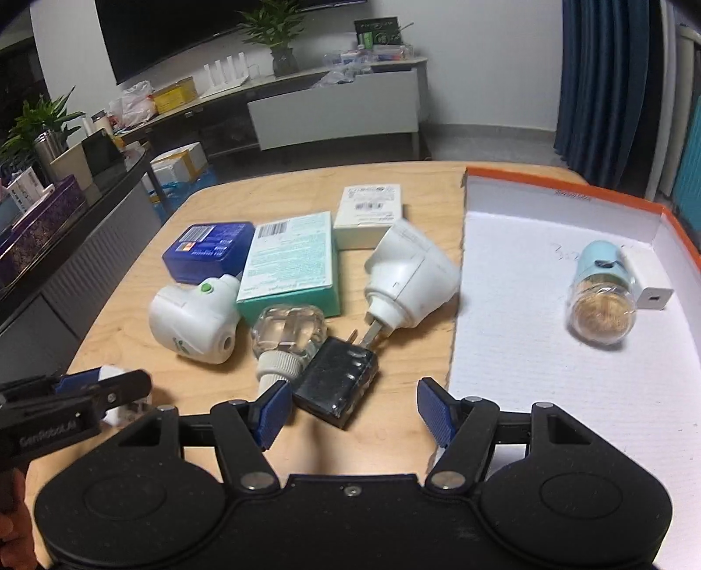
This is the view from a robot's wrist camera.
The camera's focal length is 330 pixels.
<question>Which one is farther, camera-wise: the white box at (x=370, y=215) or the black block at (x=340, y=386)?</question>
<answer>the white box</answer>
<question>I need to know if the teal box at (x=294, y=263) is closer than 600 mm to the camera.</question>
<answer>yes</answer>
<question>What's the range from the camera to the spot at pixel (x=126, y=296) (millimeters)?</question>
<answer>305 mm</answer>
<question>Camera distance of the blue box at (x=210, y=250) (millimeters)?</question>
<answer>270 mm</answer>
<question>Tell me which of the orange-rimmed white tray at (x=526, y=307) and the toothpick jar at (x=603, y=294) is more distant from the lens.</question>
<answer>the orange-rimmed white tray</answer>
